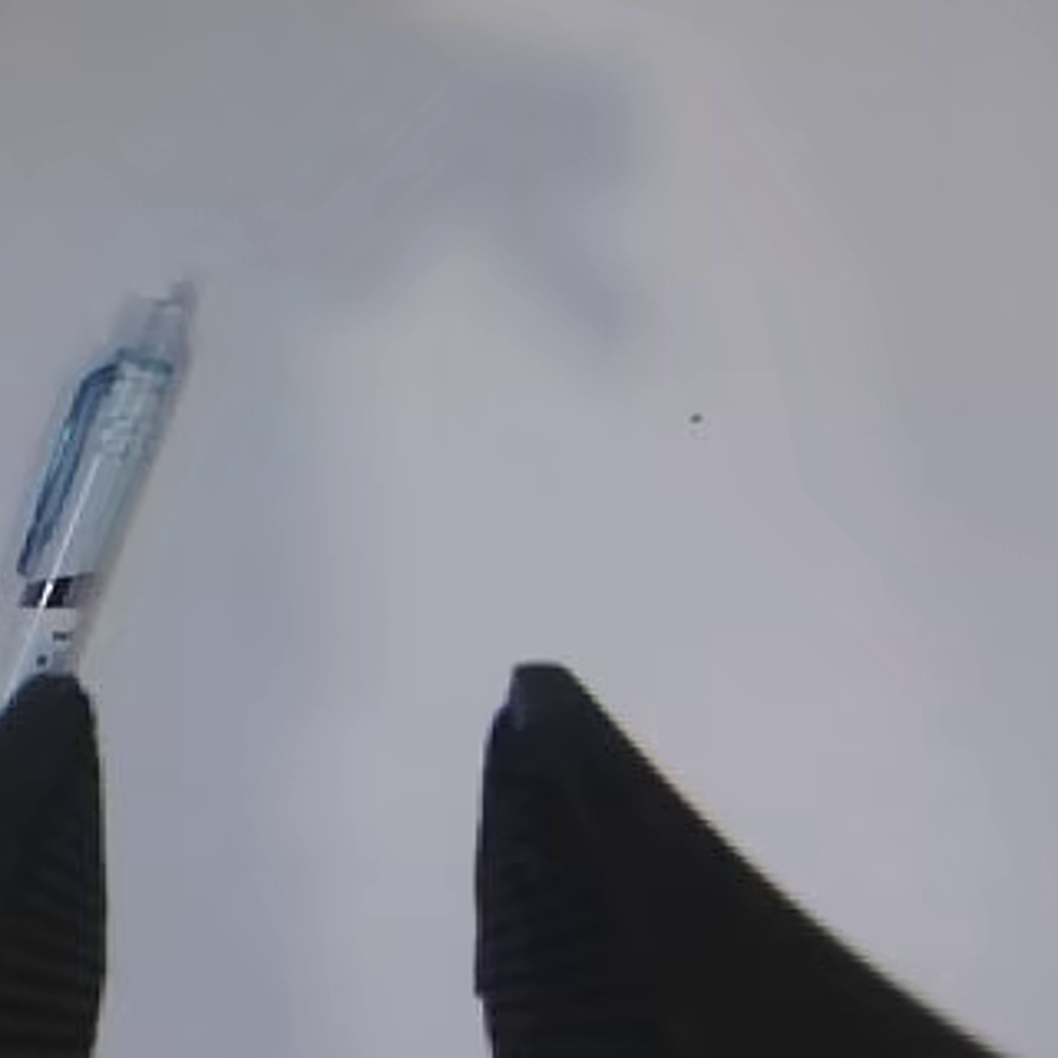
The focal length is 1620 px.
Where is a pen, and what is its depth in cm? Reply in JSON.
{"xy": [114, 421], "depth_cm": 30.2}
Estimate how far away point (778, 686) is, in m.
0.296
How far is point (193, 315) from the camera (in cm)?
30.9
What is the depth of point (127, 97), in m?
0.310
